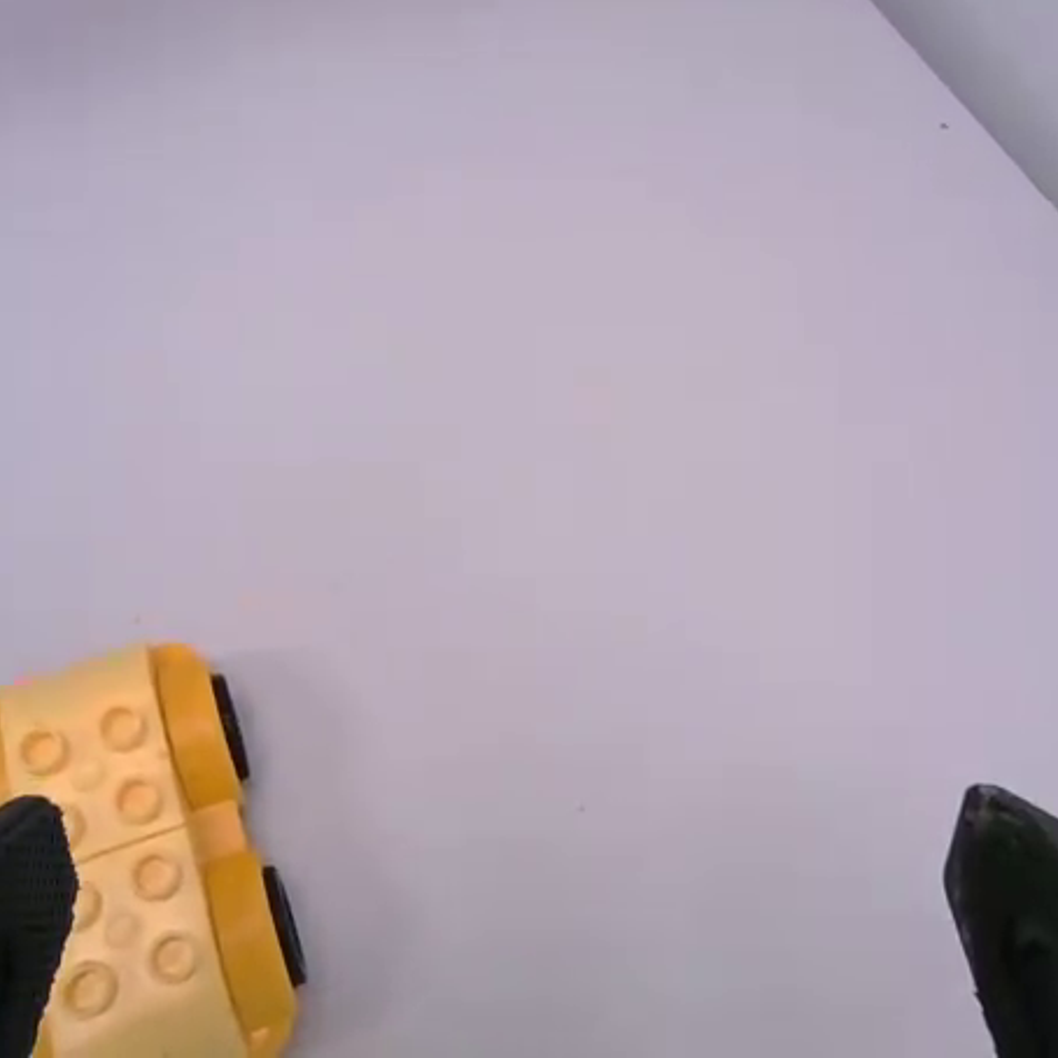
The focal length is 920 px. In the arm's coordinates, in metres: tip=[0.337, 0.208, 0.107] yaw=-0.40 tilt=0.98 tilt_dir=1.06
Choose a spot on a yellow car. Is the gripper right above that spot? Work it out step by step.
Yellow car: pixel (180, 963)
Going straight down, the gripper lands at: (411, 945)
Gap right in the image ≈ -0.048 m
Gap up in the image ≈ -0.006 m
Image right, in the arm's axes = (cos(yaw), sin(yaw)) = (cos(-0.40), sin(-0.40)) = (0.921, -0.389)
Image up, in the arm's axes = (-sin(yaw), cos(yaw)) = (0.389, 0.921)
Move = gap right × image right + gap up × image up = -0.048 × (0.921, -0.389) + (-0.006) × (0.389, 0.921) = (-0.047, 0.013) m
New position = tip + move = (0.337, 0.208) + (-0.047, 0.013) = (0.290, 0.221) m
Length of the move = √((-0.047)² + 0.013²) = 0.049 m
Lined up (within 0.02 m)? 0.049 ≥ 0.02, so no
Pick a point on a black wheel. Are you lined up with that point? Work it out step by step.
Black wheel: pixel (222, 686)
Going straight down, the gripper lands at: (411, 945)
Gap right in the image ≈ -0.051 m
Gap up in the image ≈ 0.056 m
Image right, in the arm's axes = (cos(yaw), sin(yaw)) = (cos(-0.40), sin(-0.40)) = (0.921, -0.389)
Image up, in the arm's axes = (-sin(yaw), cos(yaw)) = (0.389, 0.921)
Move = gap right × image right + gap up × image up = -0.051 × (0.921, -0.389) + 0.056 × (0.389, 0.921) = (-0.025, 0.071) m
New position = tip + move = (0.337, 0.208) + (-0.025, 0.071) = (0.312, 0.279) m
Length of the move = √((-0.025)² + 0.071²) = 0.075 m
Lined up (within 0.02 m)? 0.075 ≥ 0.02, so no
